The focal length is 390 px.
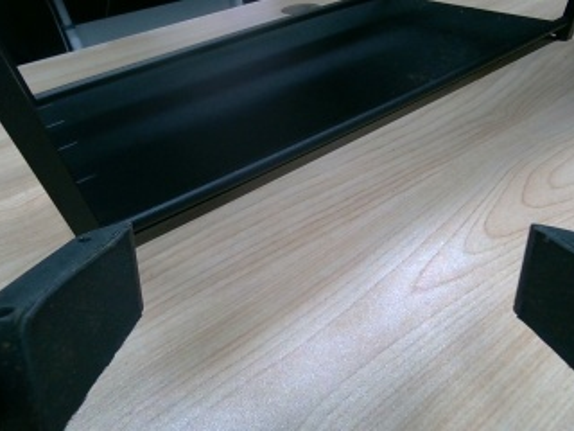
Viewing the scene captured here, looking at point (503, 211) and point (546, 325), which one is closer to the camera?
point (546, 325)

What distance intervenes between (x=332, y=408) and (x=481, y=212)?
0.464ft

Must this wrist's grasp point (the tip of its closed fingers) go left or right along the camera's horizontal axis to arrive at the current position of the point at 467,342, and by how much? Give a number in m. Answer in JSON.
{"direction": "right", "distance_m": 0.067}

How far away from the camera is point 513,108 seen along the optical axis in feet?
1.009

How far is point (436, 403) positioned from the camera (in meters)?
0.147

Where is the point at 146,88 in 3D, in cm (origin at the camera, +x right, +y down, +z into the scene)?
(-13.5, -12.1, 37.3)

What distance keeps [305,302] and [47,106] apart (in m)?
0.324

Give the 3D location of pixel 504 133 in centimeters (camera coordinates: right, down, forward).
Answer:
(15.8, -5.9, 28.1)

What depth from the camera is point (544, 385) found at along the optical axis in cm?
14.8

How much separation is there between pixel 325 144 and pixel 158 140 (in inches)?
4.97

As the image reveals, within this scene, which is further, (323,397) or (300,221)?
(300,221)

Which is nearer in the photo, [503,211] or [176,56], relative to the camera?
[503,211]

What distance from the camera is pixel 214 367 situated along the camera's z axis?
0.544 feet

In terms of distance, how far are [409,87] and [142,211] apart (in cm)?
23.7

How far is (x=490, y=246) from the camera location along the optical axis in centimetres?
20.3

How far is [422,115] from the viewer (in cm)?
31.0

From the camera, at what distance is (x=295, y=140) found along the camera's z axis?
279 millimetres

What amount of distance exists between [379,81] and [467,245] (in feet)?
0.620

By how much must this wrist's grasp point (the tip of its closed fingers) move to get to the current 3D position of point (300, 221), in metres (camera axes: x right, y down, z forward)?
(-0.002, -0.004, 0.117)

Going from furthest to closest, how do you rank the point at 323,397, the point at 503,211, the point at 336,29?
the point at 336,29, the point at 503,211, the point at 323,397

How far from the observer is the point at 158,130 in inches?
12.17

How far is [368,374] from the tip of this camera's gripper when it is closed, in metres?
0.076

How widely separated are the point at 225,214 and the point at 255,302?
7.1 centimetres

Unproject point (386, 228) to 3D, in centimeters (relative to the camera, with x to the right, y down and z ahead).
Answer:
(5.6, 0.8, 21.9)

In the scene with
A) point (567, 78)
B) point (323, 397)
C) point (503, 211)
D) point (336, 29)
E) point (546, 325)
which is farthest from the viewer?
point (336, 29)

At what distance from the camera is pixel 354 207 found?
236 mm

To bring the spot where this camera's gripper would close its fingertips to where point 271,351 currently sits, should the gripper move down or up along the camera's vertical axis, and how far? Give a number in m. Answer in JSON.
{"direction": "down", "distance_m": 0.051}
